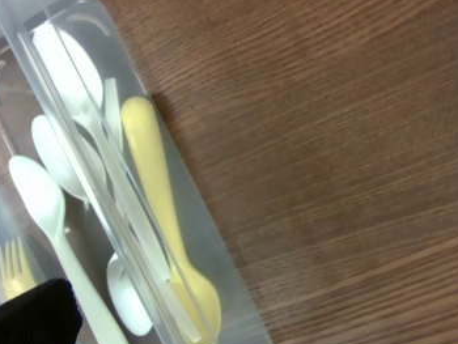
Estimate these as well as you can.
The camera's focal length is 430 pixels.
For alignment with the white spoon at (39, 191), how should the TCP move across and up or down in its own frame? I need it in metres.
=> Left by 0.154 metres / down by 0.066 metres.
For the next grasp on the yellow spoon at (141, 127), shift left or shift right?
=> Left.
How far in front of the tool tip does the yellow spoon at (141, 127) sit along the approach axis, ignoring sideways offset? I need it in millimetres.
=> 158 millimetres.
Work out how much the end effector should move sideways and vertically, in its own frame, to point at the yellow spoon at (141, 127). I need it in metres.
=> Left by 0.083 metres / down by 0.022 metres.
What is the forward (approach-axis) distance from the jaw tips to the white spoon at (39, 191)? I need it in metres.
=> 0.159 metres.
